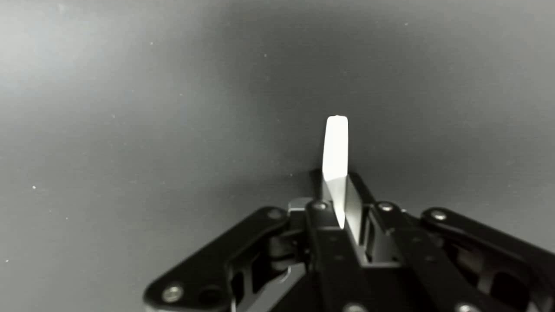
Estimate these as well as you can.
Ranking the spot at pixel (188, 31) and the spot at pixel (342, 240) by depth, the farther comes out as the spot at pixel (188, 31).
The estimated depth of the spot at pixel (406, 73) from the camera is 15.3 centimeters.
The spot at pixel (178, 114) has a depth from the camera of 15.5 centimeters.
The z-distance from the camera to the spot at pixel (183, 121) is 15.7 centimeters.
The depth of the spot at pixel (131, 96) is 15.1 centimeters.
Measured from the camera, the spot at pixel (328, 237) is 10.0 centimeters away.
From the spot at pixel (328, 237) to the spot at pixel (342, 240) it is 0.4 centimeters.
